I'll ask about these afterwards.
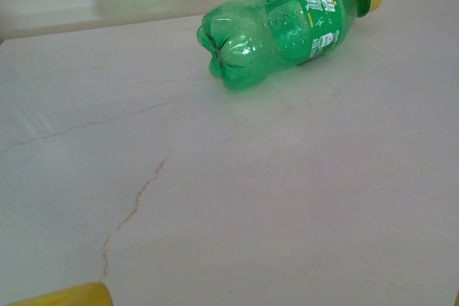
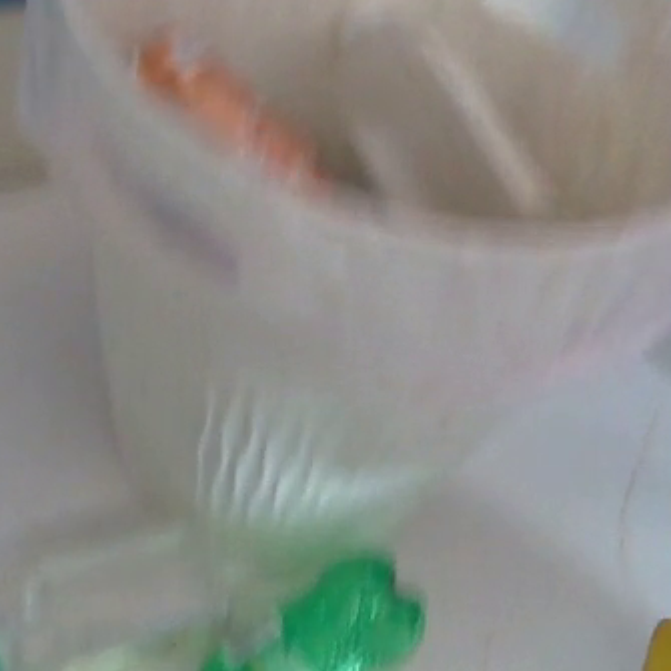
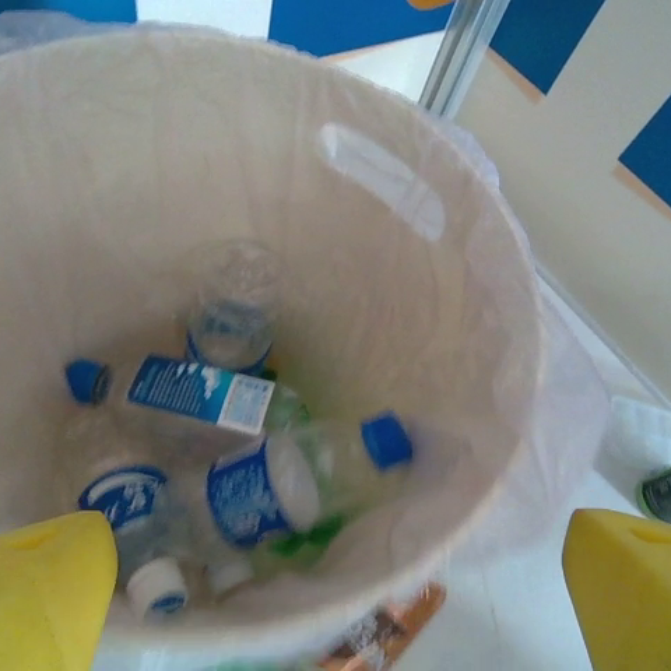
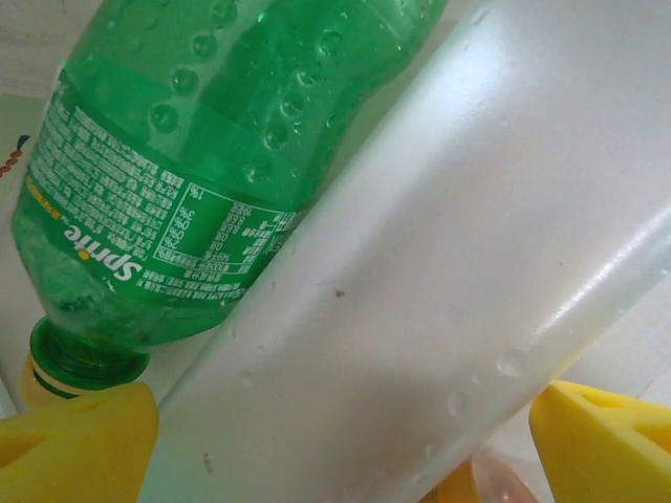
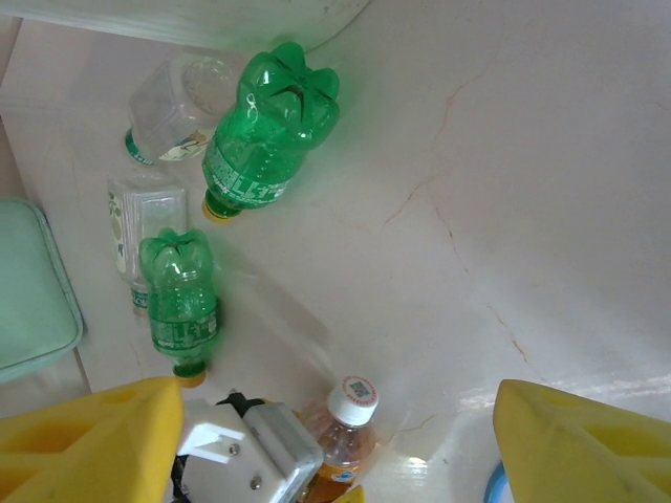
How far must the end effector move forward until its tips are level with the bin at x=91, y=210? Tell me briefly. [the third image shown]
Estimated 24.0 cm.
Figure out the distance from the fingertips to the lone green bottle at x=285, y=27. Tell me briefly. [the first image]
The fingertips are 20.7 cm from the lone green bottle at x=285, y=27.
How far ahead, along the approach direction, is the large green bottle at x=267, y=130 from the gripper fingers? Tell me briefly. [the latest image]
It's 17.6 cm.
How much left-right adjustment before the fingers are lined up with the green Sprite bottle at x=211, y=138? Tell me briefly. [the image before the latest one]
About 2.5 cm to the left, I think.
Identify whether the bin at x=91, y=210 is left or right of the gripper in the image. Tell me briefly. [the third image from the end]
That's left.
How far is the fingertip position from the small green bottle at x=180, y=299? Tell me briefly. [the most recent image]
That's about 29.0 cm.
